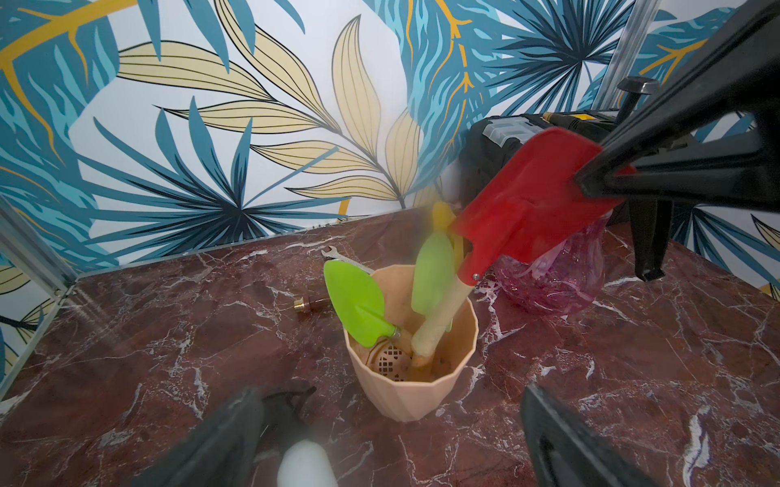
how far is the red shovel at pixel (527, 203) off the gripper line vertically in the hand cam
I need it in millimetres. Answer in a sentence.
I'd say 33 mm up.
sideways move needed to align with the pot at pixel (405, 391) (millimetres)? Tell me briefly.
13 mm right, roughly.
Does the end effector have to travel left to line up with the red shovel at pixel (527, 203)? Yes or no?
No
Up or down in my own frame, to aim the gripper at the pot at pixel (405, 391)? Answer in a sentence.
Move the gripper down.
